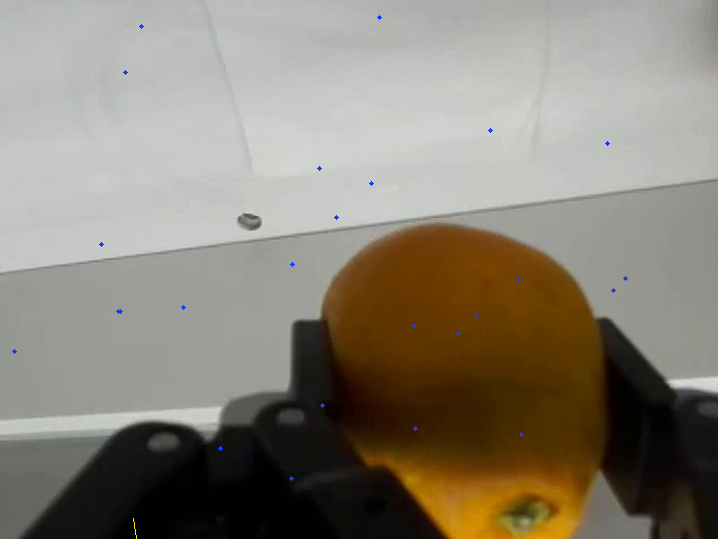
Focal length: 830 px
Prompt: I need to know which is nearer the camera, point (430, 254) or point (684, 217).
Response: Point (430, 254).

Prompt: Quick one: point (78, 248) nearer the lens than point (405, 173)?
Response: No.

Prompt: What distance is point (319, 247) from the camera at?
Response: 43.3 centimeters.

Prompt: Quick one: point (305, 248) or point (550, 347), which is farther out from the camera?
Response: Point (305, 248).

